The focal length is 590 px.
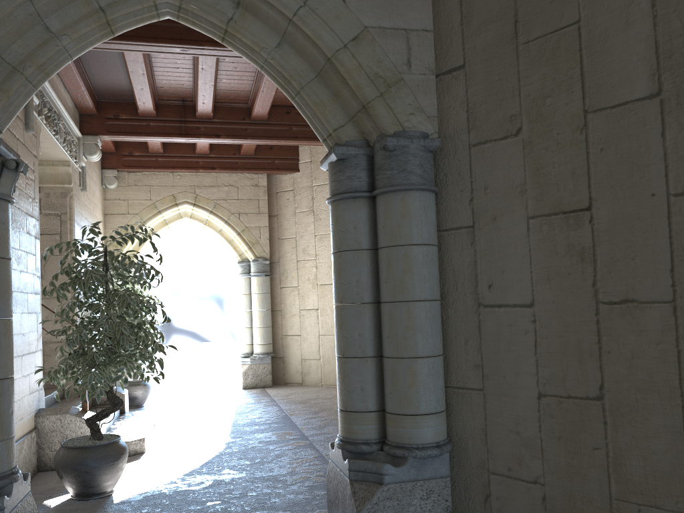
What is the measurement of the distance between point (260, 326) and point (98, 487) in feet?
15.4

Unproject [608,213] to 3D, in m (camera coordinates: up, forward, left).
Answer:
(0.25, 2.06, -0.93)

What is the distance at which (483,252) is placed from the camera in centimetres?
244

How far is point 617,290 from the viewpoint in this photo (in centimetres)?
204

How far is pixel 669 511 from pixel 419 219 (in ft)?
4.45

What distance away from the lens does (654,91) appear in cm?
195

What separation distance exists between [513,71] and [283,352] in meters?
6.38

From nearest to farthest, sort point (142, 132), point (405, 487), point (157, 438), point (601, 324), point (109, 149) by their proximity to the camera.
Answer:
point (601, 324), point (405, 487), point (157, 438), point (142, 132), point (109, 149)

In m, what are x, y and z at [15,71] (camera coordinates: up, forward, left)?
(0.82, 2.28, 1.26)

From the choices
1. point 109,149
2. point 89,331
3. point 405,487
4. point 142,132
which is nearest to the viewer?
point 405,487

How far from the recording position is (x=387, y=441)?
2489 mm

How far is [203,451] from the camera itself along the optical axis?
448cm

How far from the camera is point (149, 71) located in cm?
539

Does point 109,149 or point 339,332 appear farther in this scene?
point 109,149

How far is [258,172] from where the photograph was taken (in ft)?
26.5

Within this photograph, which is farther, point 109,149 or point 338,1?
point 109,149

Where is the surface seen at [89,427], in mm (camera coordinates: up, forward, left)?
(-852, 3524, 1502)

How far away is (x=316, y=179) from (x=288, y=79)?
5.49 meters

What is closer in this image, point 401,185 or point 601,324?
point 601,324

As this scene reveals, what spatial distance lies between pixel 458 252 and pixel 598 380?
766 millimetres

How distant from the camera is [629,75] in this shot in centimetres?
201

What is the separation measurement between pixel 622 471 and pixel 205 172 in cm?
691

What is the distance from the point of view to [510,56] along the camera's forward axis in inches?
92.2
